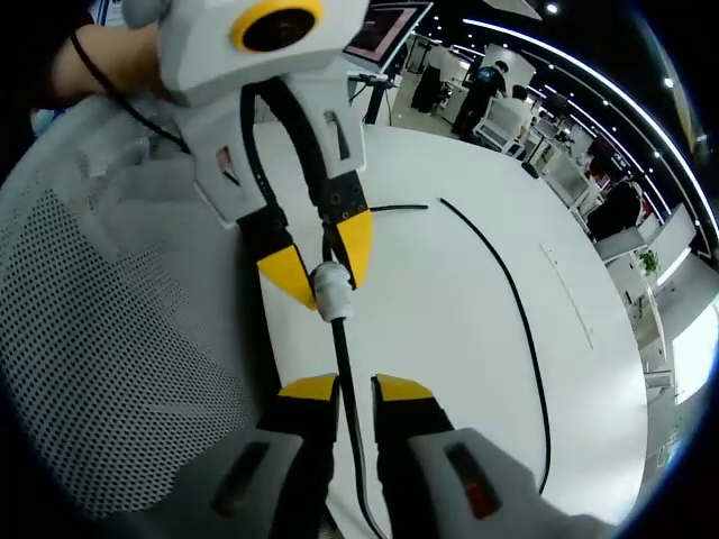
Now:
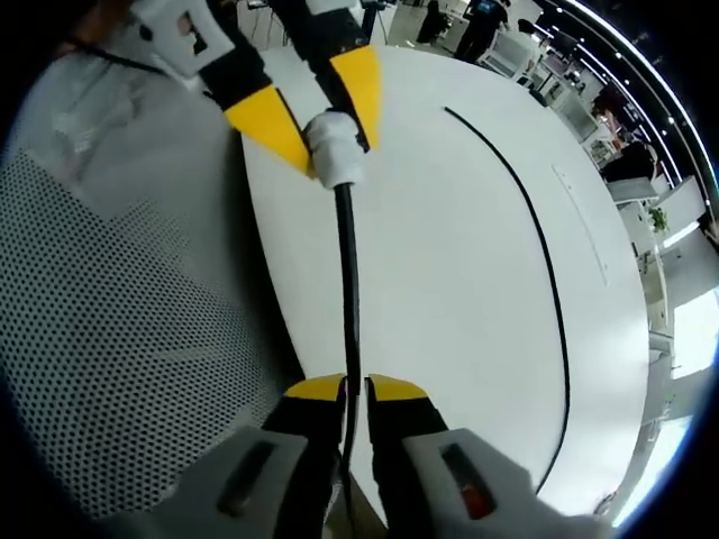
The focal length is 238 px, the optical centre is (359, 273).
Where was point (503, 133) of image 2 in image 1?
[492, 216]
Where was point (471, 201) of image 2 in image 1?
[454, 291]
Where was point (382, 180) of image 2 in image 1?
[375, 274]
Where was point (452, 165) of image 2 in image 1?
[439, 257]
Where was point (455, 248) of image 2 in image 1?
[436, 336]
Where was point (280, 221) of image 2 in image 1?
[285, 307]
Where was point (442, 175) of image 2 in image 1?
[429, 268]
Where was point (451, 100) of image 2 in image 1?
[444, 186]
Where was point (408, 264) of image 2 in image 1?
[393, 351]
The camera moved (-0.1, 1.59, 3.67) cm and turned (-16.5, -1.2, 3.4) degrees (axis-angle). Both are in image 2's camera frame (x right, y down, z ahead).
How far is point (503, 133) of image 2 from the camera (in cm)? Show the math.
Match in image 1: (492, 216)
Lens distortion: too large to triangulate
Estimated depth ~ 32.5 cm
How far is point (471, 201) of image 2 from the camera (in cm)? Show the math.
Match in image 1: (454, 291)
Lens distortion: too large to triangulate
Estimated depth ~ 24.1 cm
